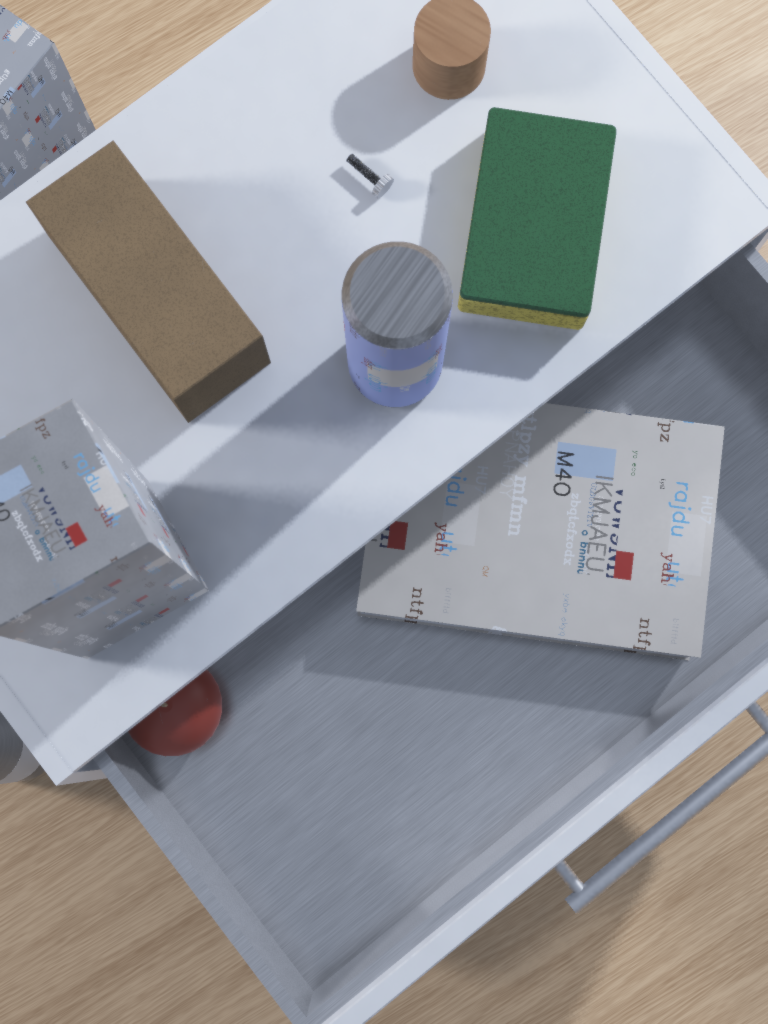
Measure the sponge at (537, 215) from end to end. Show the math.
Actual size ≈ 11.4 cm
Edges: (522, 320), (553, 116)
Size in pixels = √((553 − 522)² + (320 − 116)²) = 206 px
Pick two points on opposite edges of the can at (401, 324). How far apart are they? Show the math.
Actual size ≈ 4.9 cm
Edges: (344, 324), (448, 324)
Size in pixels = 448 − 344 = 104 px
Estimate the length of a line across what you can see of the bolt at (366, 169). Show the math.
Actual size ≈ 3.0 cm
Edges: (351, 153), (387, 190)
Size in pixels = √((387 − 351)² + (190 − 153)²) = 52 px
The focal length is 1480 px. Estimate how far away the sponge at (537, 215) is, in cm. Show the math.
Depth = focal length × actual size / size in pixels = 1480 × 11.4 / 206 = 81.9 cm
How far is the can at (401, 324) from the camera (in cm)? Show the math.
Depth = focal length × actual size / size in pixels = 1480 × 4.9 / 104 = 69.7 cm
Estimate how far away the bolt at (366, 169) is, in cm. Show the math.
Depth = focal length × actual size / size in pixels = 1480 × 3.0 / 52 = 85.4 cm
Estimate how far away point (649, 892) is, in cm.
115.0
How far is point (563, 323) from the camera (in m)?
0.83
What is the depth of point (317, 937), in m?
0.90
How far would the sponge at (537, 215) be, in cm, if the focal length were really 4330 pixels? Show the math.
Depth = focal length × actual size / size in pixels = 4330 × 11.4 / 206 = 239.6 cm
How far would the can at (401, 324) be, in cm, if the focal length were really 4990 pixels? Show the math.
Depth = focal length × actual size / size in pixels = 4990 × 4.9 / 104 = 235.1 cm
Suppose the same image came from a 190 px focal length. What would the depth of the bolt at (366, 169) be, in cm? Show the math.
Depth = focal length × actual size / size in pixels = 190 × 3.0 / 52 = 11.0 cm
